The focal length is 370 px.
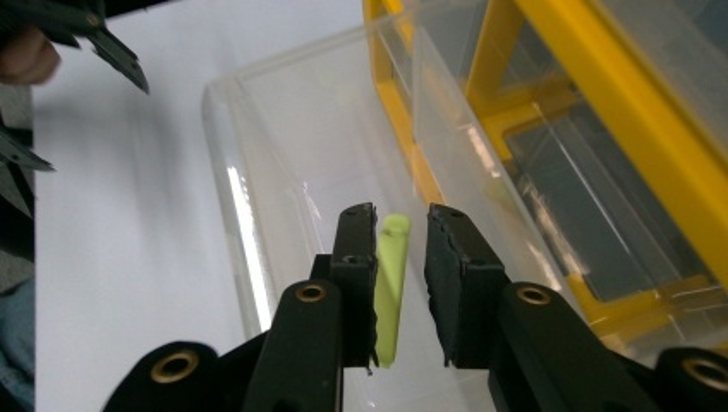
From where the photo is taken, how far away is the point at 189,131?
359 mm

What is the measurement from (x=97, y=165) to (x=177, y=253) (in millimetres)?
127

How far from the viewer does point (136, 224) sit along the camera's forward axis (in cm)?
32.3

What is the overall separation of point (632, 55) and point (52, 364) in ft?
1.275

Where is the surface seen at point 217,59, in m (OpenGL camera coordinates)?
(-0.155, 0.155, -0.393)

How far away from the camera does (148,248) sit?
31.4 centimetres

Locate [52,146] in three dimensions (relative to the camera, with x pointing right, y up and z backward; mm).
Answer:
(-300, 57, -357)

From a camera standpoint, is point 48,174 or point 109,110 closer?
point 48,174

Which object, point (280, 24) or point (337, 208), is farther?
point (280, 24)

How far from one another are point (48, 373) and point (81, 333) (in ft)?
0.105

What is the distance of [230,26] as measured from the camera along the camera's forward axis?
16.18 inches

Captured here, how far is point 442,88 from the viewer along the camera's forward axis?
0.126 metres

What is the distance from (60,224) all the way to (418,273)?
0.312 meters

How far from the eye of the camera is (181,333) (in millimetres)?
285

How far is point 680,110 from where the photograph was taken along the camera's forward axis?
8.2 centimetres

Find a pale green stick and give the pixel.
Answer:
(390, 290)

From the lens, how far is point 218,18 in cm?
41.7

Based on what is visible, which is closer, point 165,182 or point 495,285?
point 495,285
